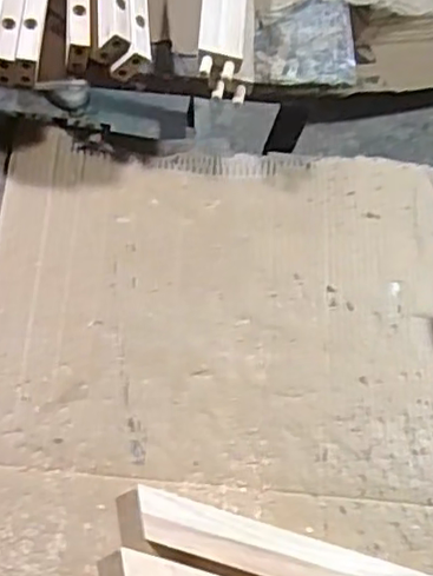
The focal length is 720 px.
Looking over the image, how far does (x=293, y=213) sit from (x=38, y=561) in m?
0.444

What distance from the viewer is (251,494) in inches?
26.41

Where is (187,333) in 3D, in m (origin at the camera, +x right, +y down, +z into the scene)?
(-0.031, 0.047, 0.720)

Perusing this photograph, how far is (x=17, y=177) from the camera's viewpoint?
746 mm

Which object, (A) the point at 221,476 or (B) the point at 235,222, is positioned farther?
(B) the point at 235,222

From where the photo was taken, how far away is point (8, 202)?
0.744 m

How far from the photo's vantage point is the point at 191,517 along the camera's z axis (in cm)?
63.2

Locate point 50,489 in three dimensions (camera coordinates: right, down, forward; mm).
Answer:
(-153, 185, 636)

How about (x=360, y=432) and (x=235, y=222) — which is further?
(x=235, y=222)

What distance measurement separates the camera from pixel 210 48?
27.94 inches

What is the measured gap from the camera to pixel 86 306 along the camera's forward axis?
0.711 m

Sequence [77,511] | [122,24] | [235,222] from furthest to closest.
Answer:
[235,222]
[122,24]
[77,511]

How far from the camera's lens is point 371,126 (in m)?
1.777

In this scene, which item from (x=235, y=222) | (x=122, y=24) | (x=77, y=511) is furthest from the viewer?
(x=235, y=222)

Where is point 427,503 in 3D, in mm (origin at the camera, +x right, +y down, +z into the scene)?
(198, 206, 695)

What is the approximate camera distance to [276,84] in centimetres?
77.6

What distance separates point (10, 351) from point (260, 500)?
0.278 meters

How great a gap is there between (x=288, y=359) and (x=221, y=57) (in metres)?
0.305

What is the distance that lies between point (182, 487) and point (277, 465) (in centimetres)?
9.4

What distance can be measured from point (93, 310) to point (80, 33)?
0.876ft

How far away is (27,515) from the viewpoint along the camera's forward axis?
0.624 m

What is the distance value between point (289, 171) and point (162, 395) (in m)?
0.300

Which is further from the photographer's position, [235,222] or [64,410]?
[235,222]
